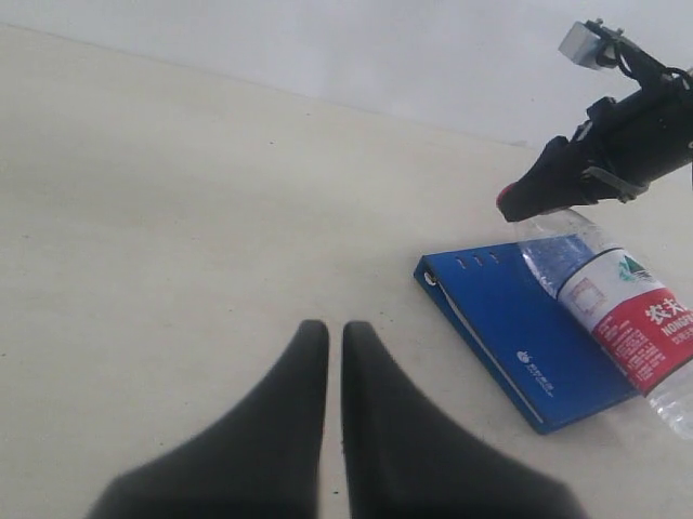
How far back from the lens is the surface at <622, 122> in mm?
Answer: 352mm
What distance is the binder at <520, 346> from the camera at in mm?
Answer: 384mm
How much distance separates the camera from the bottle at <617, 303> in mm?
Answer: 350mm
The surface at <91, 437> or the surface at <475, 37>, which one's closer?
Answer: The surface at <91, 437>
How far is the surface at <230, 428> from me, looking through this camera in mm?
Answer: 71mm
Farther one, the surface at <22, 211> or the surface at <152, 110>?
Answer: The surface at <152, 110>
